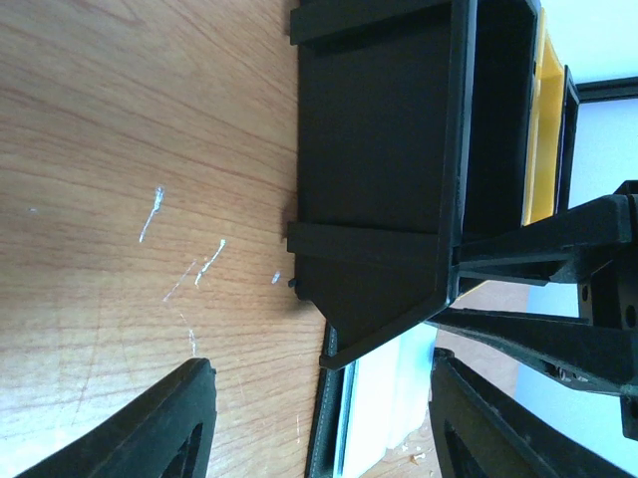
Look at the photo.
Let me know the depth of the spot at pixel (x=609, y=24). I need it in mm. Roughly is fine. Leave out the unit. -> 597
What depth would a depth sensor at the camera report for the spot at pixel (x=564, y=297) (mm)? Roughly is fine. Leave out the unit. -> 738
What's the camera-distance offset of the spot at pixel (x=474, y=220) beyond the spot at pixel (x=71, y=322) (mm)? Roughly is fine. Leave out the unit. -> 123
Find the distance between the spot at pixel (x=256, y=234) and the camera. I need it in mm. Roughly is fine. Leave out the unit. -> 167
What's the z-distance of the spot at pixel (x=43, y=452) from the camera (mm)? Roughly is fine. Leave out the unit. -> 109
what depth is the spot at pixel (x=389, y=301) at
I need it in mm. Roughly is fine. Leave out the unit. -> 150
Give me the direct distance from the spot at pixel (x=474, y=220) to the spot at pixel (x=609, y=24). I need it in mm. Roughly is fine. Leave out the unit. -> 602
